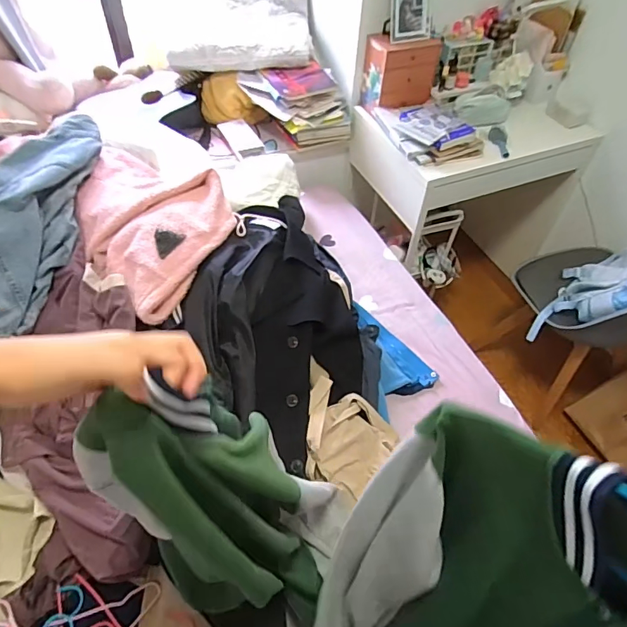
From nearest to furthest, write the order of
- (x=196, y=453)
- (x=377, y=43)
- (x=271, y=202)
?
1. (x=196, y=453)
2. (x=271, y=202)
3. (x=377, y=43)

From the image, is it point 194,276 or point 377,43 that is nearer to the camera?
point 194,276

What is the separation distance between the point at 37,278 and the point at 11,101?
3.092 ft

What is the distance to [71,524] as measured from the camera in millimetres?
839

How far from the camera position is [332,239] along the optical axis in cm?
152.9

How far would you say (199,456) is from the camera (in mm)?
375

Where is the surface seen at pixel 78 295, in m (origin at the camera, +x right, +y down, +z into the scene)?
(-0.517, -0.040, 0.998)

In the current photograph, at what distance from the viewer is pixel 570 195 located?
1773 millimetres

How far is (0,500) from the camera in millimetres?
915

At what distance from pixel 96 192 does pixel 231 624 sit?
0.980 meters

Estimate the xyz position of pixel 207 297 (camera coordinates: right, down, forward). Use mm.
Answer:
(-237, -35, 1013)

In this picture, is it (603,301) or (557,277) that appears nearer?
(603,301)

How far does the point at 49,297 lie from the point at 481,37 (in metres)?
1.630

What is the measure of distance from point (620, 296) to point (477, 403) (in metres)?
0.533

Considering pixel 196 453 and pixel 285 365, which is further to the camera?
pixel 285 365

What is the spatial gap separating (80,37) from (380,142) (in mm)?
1257

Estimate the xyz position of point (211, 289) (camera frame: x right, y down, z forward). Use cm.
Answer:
(-22.9, -5.5, 101.5)

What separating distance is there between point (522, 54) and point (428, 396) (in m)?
1.240

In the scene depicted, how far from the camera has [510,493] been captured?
0.414 m

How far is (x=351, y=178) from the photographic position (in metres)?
1.831

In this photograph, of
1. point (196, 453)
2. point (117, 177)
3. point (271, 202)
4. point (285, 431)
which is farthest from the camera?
point (271, 202)

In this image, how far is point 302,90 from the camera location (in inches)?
61.91

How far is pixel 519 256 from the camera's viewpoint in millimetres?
2161
